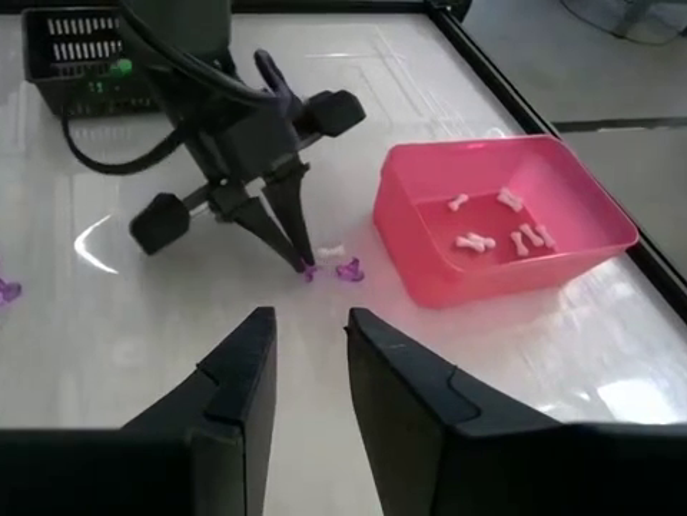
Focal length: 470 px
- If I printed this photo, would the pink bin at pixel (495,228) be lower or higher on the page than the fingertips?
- higher
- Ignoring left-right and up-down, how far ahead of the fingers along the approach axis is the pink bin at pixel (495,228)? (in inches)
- 12.6in
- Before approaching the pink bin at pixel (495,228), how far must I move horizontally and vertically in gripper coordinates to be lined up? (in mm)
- right by 193mm, then down by 75mm
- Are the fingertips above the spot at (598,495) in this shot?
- yes
